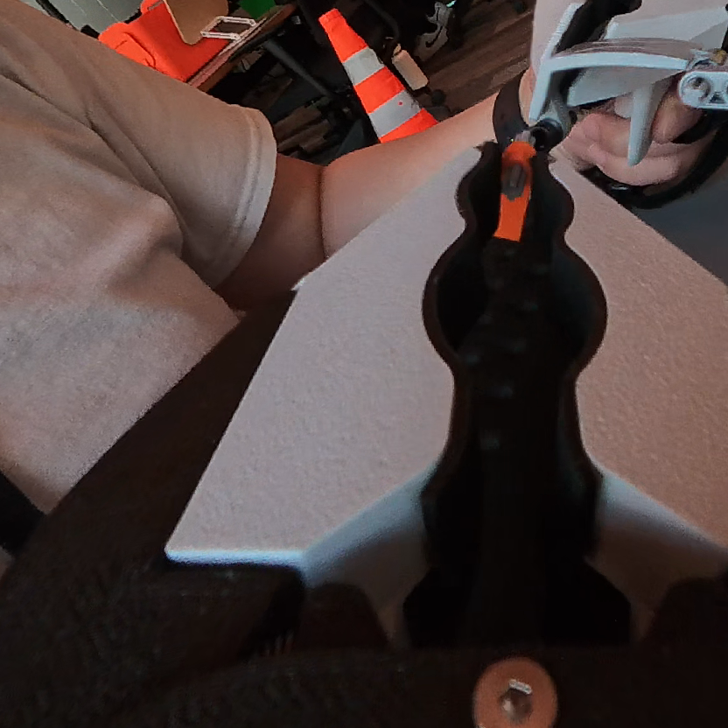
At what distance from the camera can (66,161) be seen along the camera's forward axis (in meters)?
0.34

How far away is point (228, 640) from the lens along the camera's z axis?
68 mm

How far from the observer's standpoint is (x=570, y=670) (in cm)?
5.6

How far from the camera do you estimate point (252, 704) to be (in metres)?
0.06

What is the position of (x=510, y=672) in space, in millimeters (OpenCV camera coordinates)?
(12, 22, 57)

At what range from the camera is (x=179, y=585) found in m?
0.07

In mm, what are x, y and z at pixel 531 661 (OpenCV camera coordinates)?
(14, 21, 58)

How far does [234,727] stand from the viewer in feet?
0.19

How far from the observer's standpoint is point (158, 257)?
35.9cm

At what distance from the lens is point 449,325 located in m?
0.10

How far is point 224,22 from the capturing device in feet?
9.37
